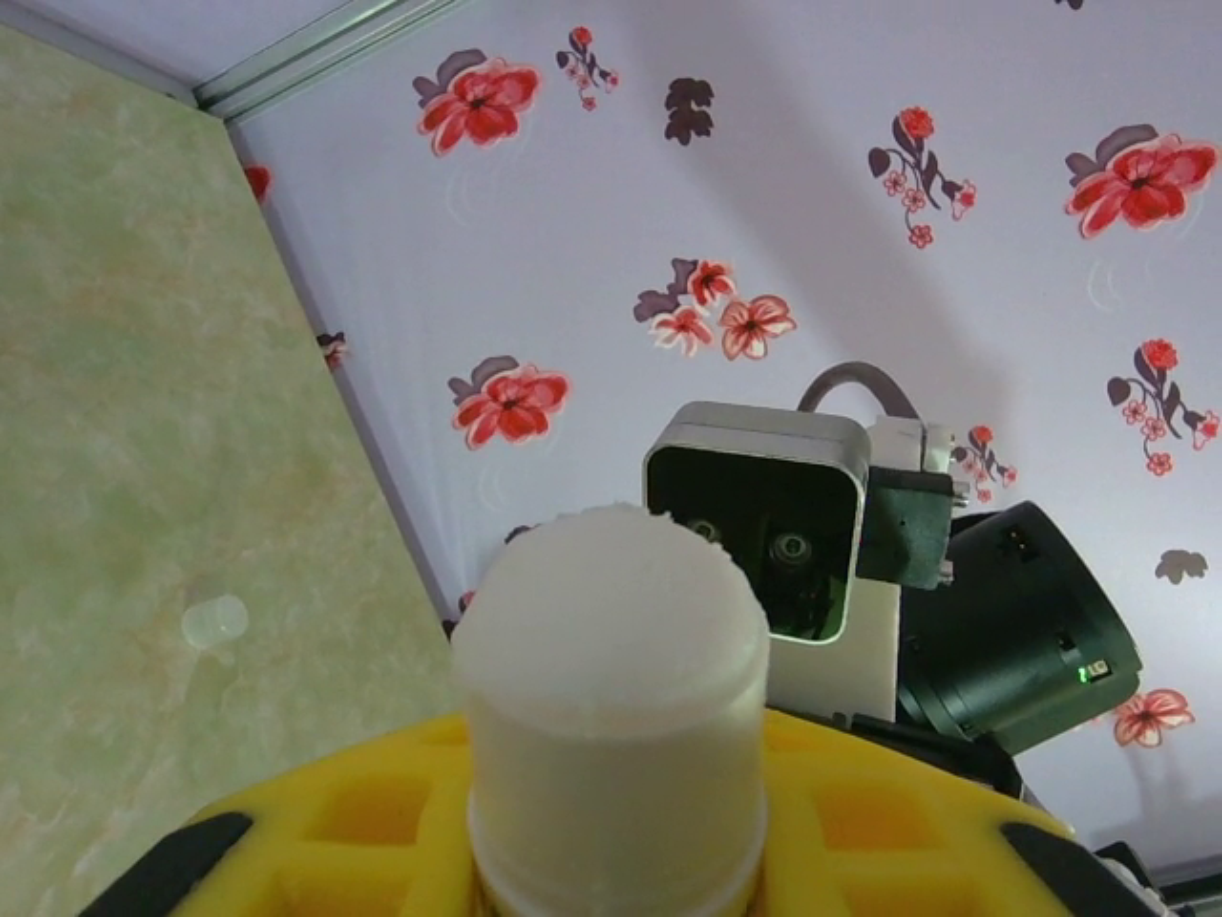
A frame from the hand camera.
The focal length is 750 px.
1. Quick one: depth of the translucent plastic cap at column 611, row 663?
48 millimetres
